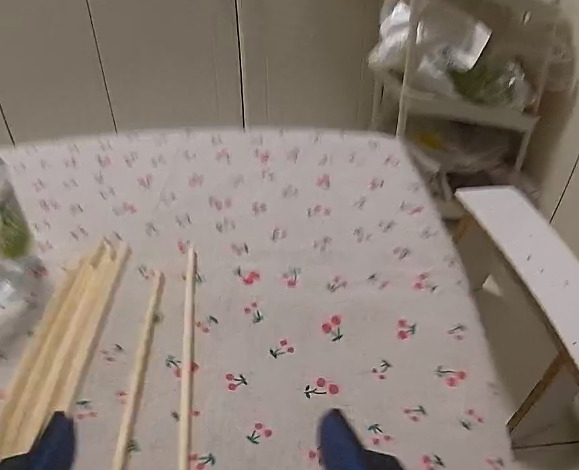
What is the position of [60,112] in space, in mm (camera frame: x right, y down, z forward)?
(-652, -399, 1070)

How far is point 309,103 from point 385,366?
0.952 m

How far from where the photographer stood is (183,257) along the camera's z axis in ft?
0.946

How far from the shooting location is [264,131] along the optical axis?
16.81 inches

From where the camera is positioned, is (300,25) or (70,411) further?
(300,25)

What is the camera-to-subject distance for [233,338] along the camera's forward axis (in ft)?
0.782

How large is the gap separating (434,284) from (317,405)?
0.415ft

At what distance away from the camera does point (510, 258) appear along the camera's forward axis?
1.889 feet

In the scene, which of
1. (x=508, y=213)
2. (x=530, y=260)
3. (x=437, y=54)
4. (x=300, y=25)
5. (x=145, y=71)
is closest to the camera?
(x=530, y=260)

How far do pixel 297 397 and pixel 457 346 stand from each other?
108 millimetres

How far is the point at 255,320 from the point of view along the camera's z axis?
0.249m

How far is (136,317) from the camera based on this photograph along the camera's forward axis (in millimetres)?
245

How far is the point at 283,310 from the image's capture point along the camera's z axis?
0.257 meters

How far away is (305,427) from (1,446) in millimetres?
172

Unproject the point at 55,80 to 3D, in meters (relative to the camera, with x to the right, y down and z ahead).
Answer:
(-0.630, -0.477, 0.996)

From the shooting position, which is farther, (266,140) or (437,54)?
(437,54)

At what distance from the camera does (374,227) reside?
1.055ft
